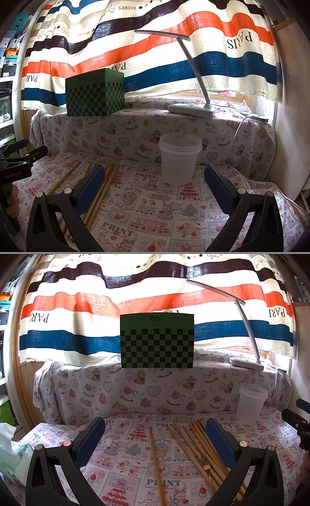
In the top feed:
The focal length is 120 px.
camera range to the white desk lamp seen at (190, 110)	30 cm.
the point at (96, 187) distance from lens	8 cm.
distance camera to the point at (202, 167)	32 cm.
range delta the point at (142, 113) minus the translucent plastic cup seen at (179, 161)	9 cm.
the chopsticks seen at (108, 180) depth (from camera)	26 cm.
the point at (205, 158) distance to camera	32 cm.
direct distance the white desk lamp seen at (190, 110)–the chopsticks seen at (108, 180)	27 cm.
